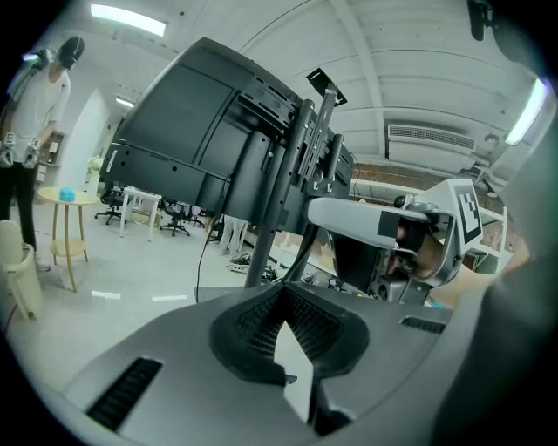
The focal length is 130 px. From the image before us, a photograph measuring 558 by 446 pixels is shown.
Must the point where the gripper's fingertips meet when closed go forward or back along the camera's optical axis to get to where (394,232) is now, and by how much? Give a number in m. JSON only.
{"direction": "back", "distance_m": 0.030}

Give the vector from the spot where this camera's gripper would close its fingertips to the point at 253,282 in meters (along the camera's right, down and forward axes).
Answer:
(-0.098, 0.150, 0.285)

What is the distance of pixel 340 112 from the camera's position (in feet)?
5.138

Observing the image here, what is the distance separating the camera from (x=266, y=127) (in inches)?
17.22

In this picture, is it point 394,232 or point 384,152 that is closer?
point 394,232

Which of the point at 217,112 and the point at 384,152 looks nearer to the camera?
the point at 217,112

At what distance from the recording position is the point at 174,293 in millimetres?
1010

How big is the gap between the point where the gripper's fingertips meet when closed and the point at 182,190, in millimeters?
366

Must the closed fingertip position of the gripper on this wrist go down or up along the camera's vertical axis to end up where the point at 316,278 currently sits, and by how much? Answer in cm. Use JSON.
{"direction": "down", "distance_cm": 76.2}

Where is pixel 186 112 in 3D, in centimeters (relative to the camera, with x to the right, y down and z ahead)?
(-29.5, -33.2, 28.9)

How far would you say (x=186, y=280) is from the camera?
130.1cm

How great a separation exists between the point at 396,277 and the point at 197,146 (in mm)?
515

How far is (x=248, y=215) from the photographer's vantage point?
430mm

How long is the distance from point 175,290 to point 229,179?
1.436 metres

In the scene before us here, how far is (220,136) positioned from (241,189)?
192 mm

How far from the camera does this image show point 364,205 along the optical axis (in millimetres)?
90

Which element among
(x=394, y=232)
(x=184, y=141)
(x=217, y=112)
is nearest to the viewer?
(x=394, y=232)

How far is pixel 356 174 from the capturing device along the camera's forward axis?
90.99 inches

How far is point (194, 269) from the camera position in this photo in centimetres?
158.0

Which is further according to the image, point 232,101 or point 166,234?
point 166,234

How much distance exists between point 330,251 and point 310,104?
1662 mm

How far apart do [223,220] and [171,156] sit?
271.0 cm

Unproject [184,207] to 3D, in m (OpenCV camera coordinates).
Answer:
(-2.028, -0.242, 2.404)

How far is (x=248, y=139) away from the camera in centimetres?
41.5

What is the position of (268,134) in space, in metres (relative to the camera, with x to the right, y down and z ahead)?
(-0.048, -0.309, 0.432)

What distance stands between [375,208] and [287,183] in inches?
12.83

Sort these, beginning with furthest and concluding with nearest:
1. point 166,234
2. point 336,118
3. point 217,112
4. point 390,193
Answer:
1. point 166,234
2. point 336,118
3. point 390,193
4. point 217,112
